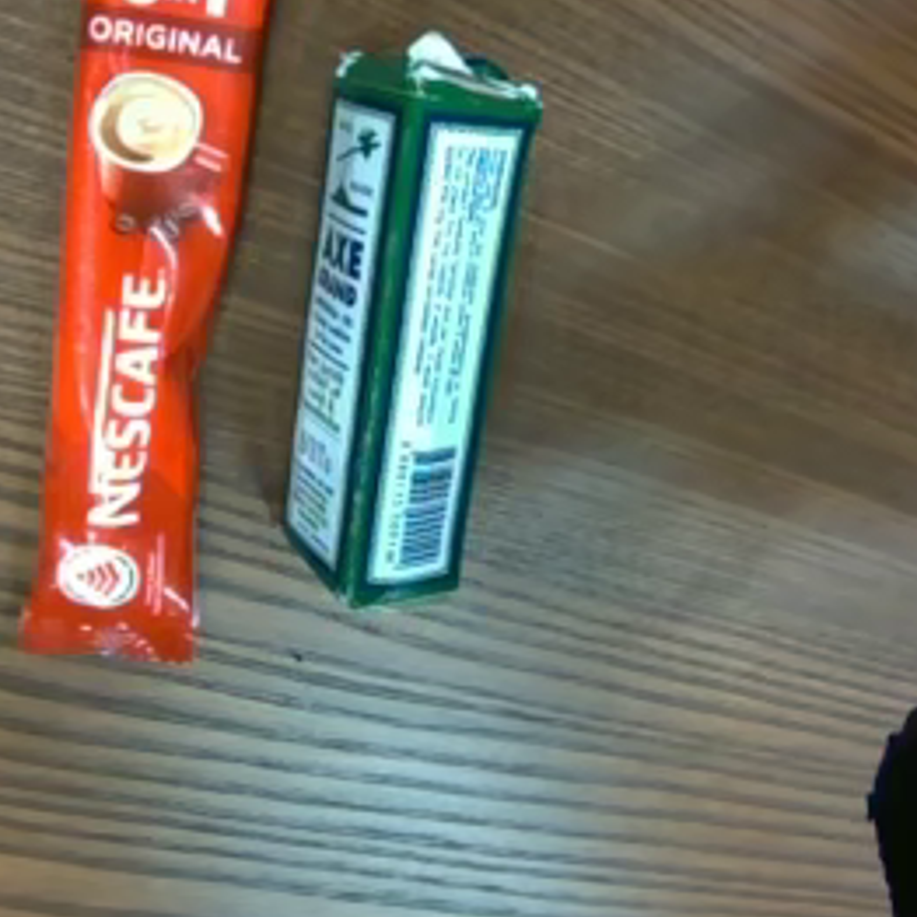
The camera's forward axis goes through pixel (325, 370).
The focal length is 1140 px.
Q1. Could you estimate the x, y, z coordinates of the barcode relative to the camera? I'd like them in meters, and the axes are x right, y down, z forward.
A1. (0.019, 0.028, 0.210)

